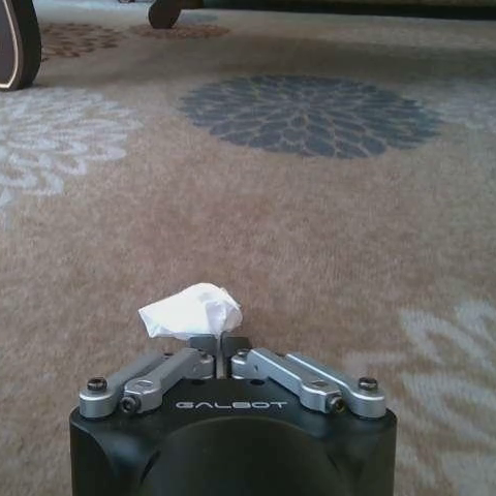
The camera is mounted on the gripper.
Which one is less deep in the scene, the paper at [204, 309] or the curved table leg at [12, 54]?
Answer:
paper
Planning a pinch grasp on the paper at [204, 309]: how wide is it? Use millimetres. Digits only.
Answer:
25
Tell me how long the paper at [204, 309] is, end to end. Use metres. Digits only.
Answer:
0.048
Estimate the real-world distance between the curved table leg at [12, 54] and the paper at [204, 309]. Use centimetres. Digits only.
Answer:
62.9
